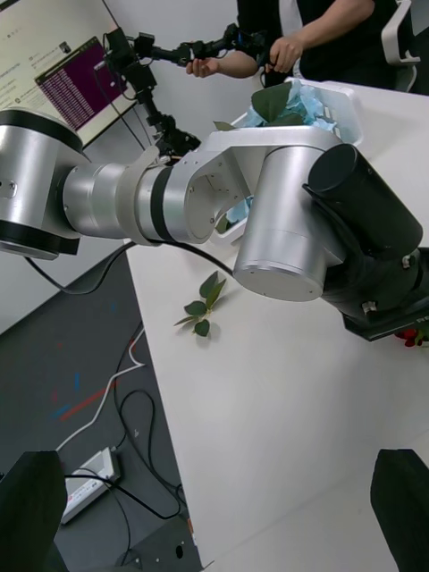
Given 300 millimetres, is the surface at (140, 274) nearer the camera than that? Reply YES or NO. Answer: NO
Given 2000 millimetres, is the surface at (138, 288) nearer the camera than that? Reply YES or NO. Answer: YES
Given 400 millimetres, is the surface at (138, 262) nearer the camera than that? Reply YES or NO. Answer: NO
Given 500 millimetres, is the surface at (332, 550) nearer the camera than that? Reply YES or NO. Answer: YES
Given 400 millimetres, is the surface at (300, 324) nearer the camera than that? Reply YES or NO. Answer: NO
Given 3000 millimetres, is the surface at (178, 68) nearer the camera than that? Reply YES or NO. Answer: YES
